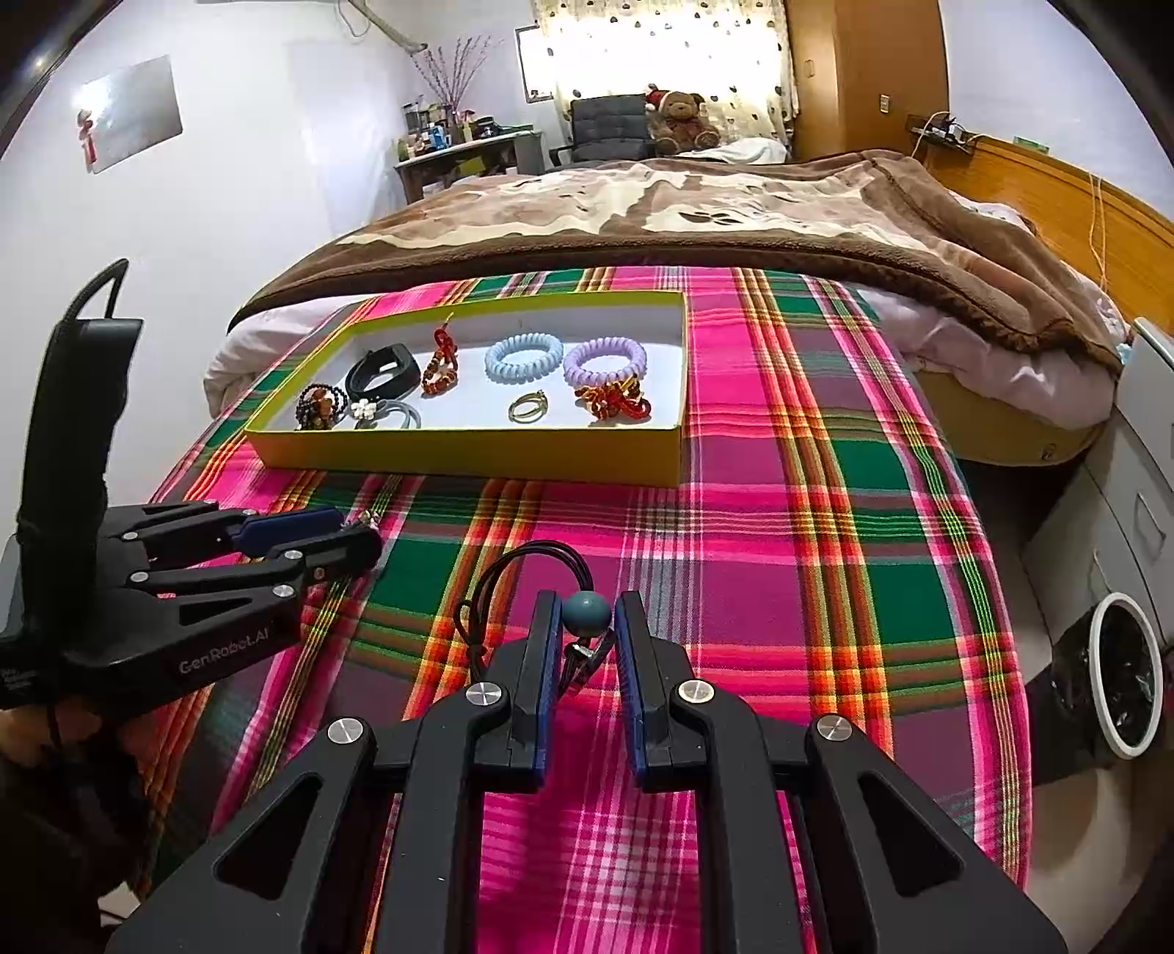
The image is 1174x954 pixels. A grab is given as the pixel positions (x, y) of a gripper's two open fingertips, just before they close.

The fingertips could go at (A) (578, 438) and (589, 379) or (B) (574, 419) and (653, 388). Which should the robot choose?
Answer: B

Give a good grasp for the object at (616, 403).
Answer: [[572, 431], [651, 382]]

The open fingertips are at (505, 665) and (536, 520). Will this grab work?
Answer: Yes

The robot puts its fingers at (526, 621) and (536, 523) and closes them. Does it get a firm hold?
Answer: Yes

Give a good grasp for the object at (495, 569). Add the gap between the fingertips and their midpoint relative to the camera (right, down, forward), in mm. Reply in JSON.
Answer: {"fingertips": [[453, 630], [577, 551]], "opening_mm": 57, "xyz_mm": [-25, 36, 165]}

